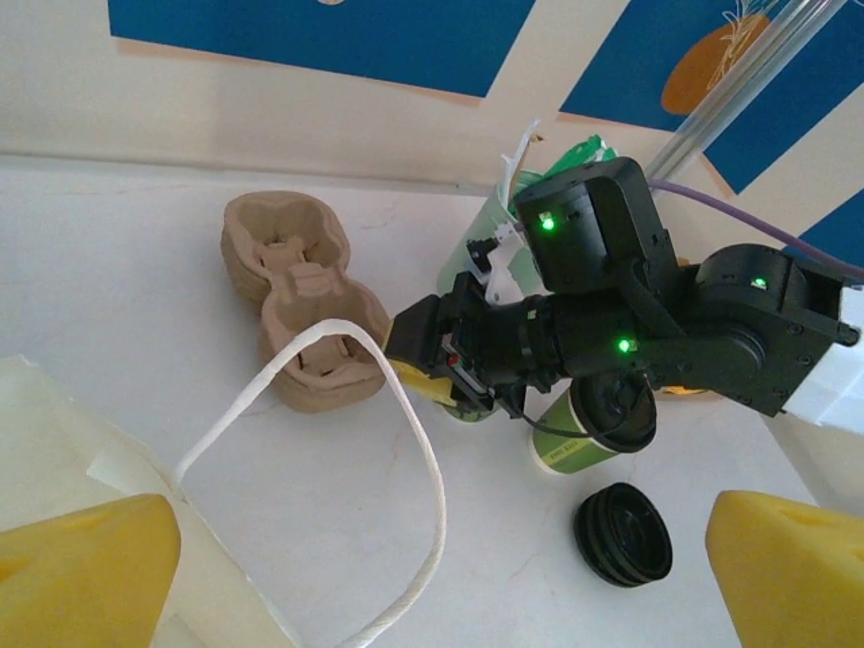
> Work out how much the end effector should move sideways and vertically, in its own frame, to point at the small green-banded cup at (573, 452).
Move the gripper 5.1 inches right and 10.1 inches down.
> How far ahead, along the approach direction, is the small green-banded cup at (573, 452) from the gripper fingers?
It's 13.1 inches.
